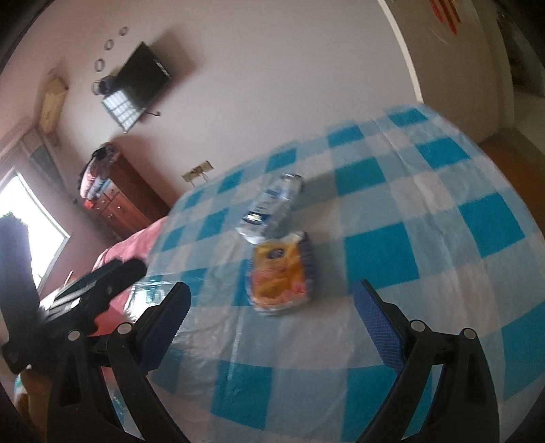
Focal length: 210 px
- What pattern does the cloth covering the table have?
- Blue and white checks
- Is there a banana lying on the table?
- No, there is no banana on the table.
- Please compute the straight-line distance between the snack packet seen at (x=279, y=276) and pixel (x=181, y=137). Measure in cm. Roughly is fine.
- 167 cm
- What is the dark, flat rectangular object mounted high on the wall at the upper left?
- It looks like a television or flat screen.
